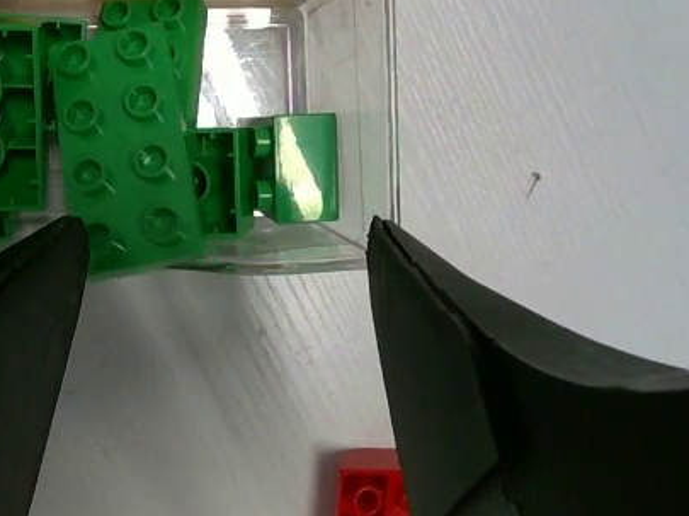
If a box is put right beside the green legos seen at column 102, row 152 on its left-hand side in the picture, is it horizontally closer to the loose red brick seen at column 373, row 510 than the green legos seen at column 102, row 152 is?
no

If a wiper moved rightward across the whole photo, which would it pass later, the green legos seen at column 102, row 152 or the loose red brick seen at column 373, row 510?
the loose red brick

